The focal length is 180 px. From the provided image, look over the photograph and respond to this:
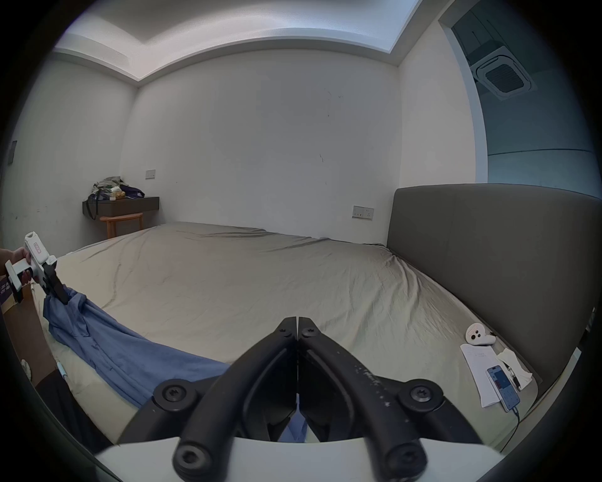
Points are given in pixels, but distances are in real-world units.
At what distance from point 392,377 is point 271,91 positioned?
6.274 ft

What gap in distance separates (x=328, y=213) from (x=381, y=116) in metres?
1.007

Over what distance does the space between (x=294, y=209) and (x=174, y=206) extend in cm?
123.1

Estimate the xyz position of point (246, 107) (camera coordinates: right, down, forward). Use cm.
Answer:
(-48.7, -119.0, 123.7)

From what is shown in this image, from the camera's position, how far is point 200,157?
4.457 feet

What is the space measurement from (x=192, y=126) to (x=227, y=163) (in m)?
0.614

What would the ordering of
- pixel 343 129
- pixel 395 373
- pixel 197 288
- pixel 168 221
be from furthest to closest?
1. pixel 168 221
2. pixel 343 129
3. pixel 197 288
4. pixel 395 373

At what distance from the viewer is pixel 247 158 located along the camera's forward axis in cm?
135.3

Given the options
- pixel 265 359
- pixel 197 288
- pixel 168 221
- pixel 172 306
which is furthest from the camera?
pixel 168 221

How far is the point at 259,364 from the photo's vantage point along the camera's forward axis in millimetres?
61

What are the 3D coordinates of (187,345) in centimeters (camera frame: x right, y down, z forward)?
(-24.3, 22.0, 28.6)

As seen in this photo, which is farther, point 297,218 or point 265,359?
point 297,218

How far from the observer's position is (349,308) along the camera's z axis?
1.698ft

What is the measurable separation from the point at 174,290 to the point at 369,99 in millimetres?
1871

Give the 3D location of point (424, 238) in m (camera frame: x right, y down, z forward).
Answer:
(0.707, -0.017, 0.863)

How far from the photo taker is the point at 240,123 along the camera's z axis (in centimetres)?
127.7

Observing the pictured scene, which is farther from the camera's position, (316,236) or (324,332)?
(316,236)

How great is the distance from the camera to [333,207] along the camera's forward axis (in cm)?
141.4

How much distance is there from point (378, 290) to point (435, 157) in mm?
905

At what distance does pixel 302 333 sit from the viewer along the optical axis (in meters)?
0.085

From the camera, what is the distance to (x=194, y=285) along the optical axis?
52.1cm

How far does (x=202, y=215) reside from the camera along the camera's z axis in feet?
4.889

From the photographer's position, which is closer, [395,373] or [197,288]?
[395,373]
